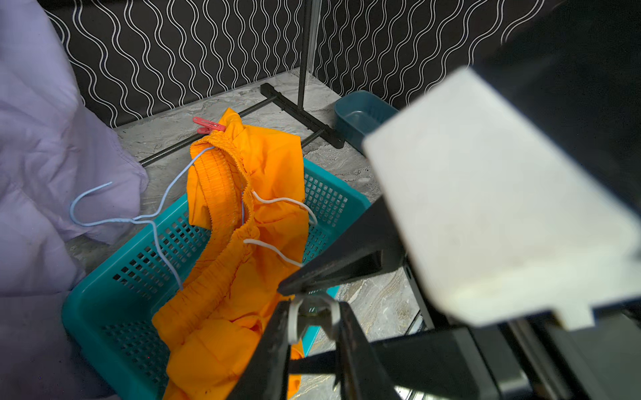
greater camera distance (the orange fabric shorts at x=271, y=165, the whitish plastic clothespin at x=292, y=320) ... orange fabric shorts
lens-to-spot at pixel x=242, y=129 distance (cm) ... 39.6
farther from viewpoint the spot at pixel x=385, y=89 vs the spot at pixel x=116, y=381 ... spot at pixel x=385, y=89
